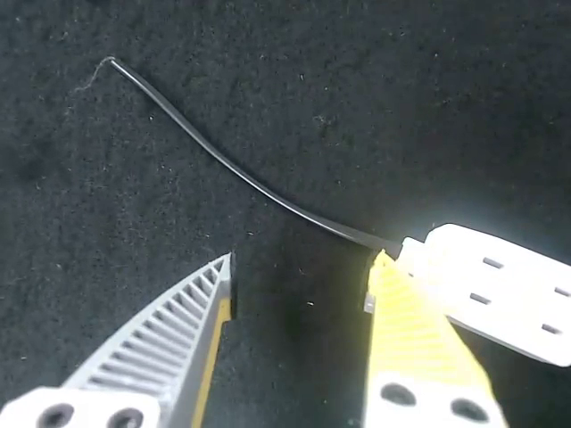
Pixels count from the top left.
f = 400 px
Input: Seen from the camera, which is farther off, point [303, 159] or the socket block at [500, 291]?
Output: point [303, 159]
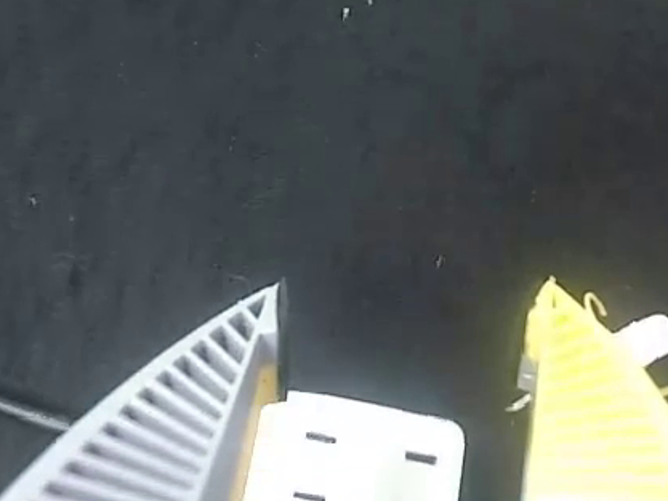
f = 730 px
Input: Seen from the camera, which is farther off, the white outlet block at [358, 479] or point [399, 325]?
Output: point [399, 325]
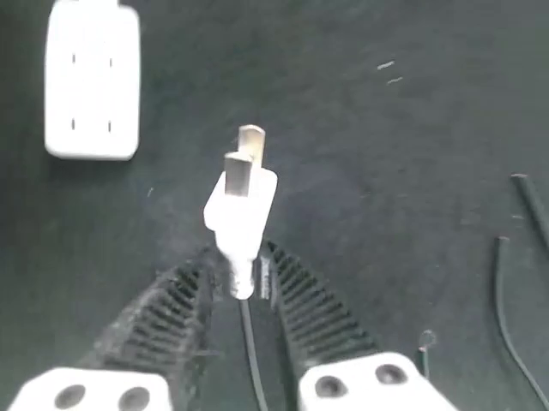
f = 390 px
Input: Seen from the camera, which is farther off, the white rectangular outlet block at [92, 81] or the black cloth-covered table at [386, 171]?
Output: black cloth-covered table
